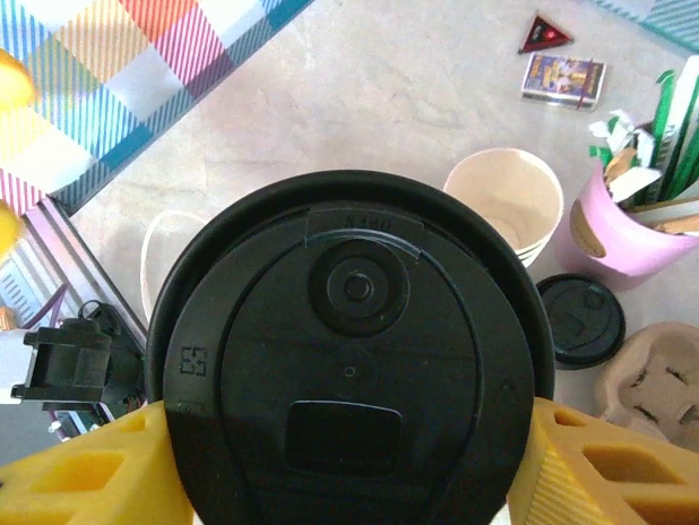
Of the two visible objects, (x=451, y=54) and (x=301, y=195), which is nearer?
(x=301, y=195)

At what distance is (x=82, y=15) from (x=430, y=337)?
2.089 ft

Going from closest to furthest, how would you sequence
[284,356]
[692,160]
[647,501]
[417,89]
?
[647,501], [284,356], [692,160], [417,89]

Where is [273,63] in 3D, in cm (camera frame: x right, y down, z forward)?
(-11.3, -29.4, 65.5)

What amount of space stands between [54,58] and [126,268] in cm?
27.2

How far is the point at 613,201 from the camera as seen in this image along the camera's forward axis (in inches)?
13.39

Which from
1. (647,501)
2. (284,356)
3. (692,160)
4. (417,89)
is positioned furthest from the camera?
(417,89)

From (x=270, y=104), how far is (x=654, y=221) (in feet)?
1.610

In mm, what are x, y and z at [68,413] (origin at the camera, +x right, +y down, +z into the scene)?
(-345, 185, 536)

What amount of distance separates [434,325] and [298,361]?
2.6cm

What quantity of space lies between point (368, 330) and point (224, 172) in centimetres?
57.1

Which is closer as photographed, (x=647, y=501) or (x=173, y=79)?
(x=647, y=501)

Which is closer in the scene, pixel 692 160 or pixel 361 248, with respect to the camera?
pixel 361 248

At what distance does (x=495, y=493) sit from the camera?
83mm

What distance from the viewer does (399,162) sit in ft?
1.850

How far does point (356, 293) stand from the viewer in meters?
0.083

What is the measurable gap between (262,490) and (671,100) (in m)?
0.394

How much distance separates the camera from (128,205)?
0.622 metres

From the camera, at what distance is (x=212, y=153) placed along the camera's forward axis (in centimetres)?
62.4

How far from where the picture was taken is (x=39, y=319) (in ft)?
1.915

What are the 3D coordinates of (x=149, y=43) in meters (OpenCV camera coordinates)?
(-0.276, -0.303, 0.607)

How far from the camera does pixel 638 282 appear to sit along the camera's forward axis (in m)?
0.443

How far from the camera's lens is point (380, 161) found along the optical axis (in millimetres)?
569
